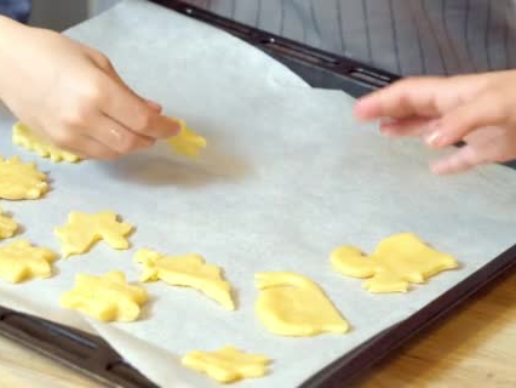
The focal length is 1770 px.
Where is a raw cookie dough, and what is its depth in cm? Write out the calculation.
Location: (393, 263)
Endpoints: (332, 266), (456, 261)
Size in pixels = √((456 − 332)² + (266 − 261)²) = 124 px
Real size ≈ 7.7 cm
Depth = focal length × real size ÷ size in pixels = 1770 × 7.7 ÷ 124 = 109.9 cm
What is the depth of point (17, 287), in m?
1.066
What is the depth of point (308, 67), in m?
1.318
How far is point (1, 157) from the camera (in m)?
1.210
